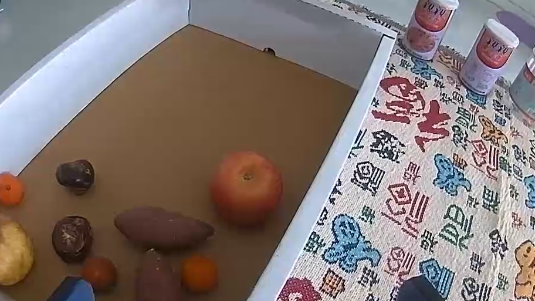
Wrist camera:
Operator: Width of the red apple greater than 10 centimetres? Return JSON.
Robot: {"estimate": false}
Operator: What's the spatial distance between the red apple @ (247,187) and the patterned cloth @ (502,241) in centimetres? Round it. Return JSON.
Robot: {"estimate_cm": 33}
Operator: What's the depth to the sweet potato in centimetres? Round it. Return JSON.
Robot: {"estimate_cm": 31}
